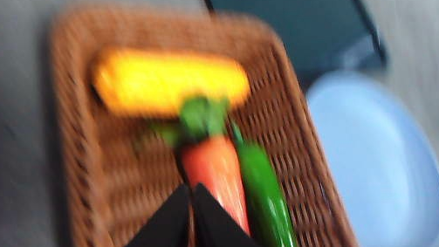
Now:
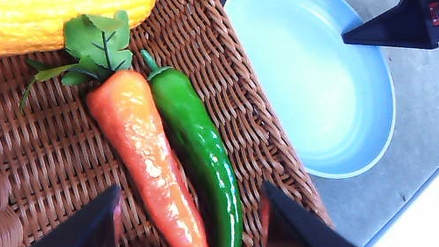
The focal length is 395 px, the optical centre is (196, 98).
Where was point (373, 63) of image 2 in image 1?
[428, 172]
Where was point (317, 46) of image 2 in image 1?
[376, 147]
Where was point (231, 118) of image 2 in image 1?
[299, 196]
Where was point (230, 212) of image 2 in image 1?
out of view
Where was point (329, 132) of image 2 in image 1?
[381, 230]
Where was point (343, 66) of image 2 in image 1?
[399, 170]
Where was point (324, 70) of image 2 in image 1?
[381, 170]
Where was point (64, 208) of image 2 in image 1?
hidden
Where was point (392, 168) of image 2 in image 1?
out of view
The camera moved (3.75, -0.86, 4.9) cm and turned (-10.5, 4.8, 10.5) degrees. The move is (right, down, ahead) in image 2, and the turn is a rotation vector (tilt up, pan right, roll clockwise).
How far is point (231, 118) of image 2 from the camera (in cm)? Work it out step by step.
Same point in image 1: (299, 196)
Lens distortion: small
Without the rotation = (299, 196) rotated by (10.5, -4.8, -10.5) degrees = (271, 105)
Parallax in x = 271 - 231 = 40 px
Pixels from centre = 271 - 196 = 75 px
Depth = (focal length · move right - pixels from centre · move ahead) / parallax = (395 · 3.75 - 75 · 4.9) / 40 = (1481.25 - 367.5) / 40 = 1113.75 / 40 = 27.8 cm
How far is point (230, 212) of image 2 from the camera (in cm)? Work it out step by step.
Same point in image 1: out of view, so can't triangulate
Estimated depth ≈ 26.2 cm
